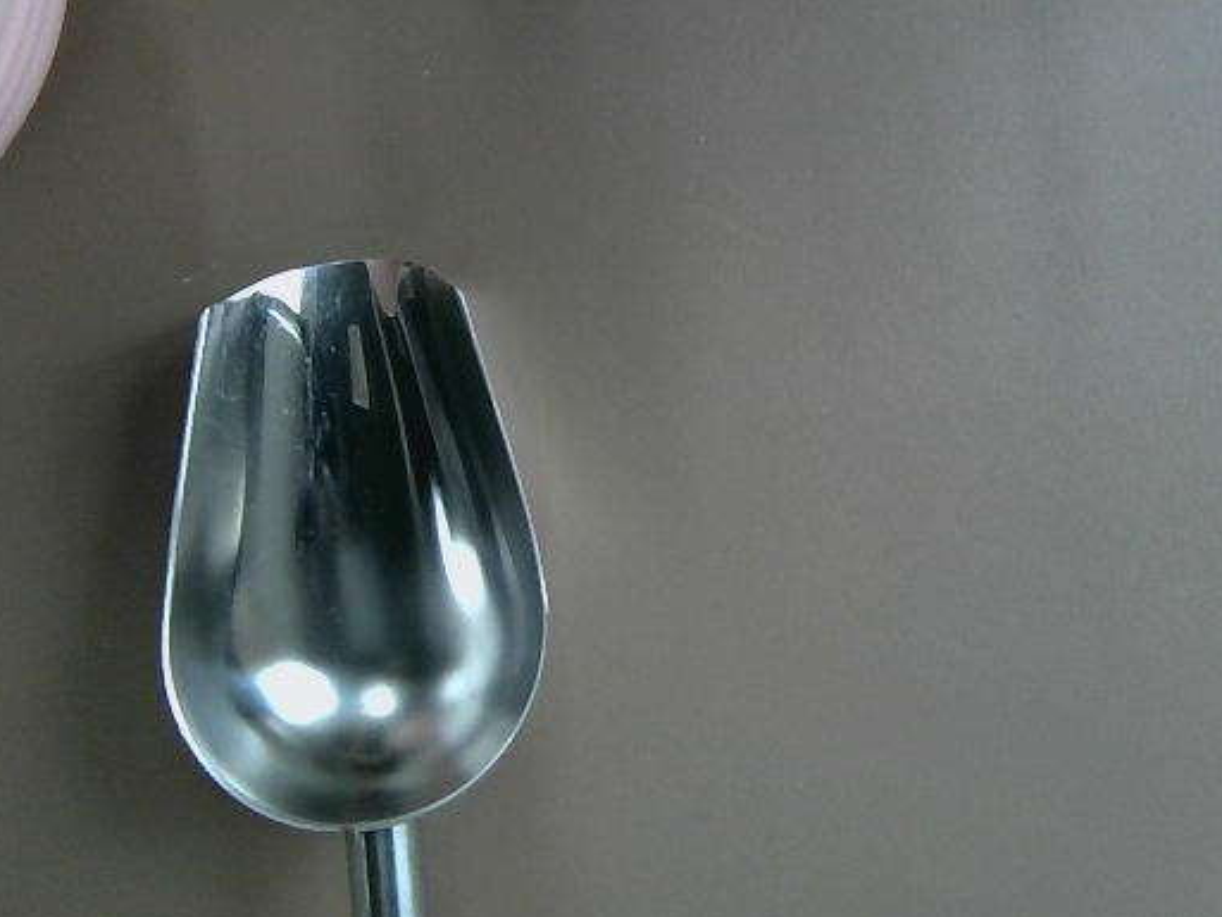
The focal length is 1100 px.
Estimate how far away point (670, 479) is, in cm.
32.1
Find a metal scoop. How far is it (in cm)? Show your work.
Position in the image: (353, 625)
Opposite edges: (165, 614), (544, 614)
Size in pixels = 544 - 165 = 379 px
Real size: about 9.9 cm
Distance = focal length * real size / size in pixels = 1100 * 9.9 / 379 = 28.7 cm
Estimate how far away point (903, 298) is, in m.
0.320
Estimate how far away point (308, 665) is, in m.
0.293
